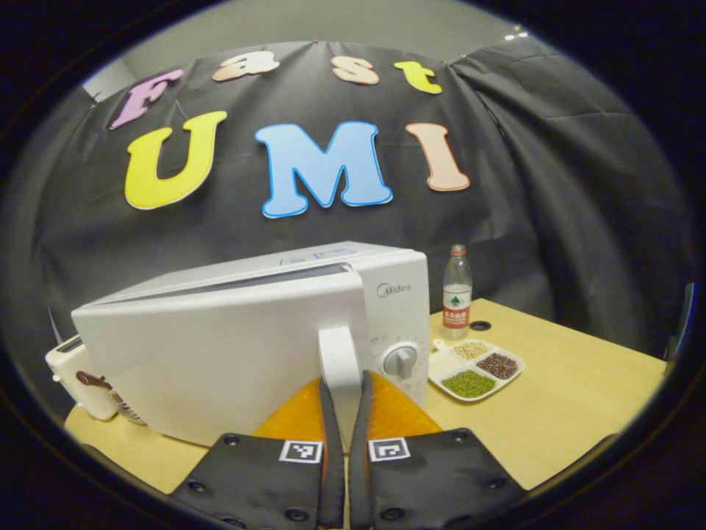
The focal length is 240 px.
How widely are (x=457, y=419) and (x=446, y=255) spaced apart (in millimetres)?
546

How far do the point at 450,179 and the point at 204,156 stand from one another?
766 millimetres

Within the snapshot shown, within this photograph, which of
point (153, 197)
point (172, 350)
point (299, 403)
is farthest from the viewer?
point (153, 197)

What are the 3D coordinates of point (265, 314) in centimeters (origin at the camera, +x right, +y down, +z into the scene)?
(-5.7, 3.7, 14.3)

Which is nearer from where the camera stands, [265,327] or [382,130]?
[265,327]

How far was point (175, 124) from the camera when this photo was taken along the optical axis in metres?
0.439

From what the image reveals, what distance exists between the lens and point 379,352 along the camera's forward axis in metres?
0.225

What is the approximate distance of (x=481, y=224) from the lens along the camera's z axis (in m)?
0.730

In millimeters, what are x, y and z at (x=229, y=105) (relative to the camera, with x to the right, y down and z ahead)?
(-373, -569, 493)

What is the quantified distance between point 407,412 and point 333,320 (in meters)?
0.085

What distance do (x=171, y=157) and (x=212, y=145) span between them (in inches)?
5.20

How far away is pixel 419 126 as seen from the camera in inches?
26.92

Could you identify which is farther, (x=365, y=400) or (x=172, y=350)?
(x=172, y=350)

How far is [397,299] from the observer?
21.8 cm

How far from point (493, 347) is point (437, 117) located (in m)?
0.911

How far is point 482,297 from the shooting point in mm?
725

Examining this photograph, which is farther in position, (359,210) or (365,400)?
(359,210)

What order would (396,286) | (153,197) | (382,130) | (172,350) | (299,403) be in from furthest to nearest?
1. (382,130)
2. (153,197)
3. (396,286)
4. (172,350)
5. (299,403)

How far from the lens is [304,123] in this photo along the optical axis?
56.7 cm

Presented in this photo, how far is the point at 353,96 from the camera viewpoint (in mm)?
612

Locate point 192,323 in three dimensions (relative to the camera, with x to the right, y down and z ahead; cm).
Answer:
(-11.1, 4.6, 13.0)

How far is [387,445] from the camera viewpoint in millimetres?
60

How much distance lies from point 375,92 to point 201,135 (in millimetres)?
616
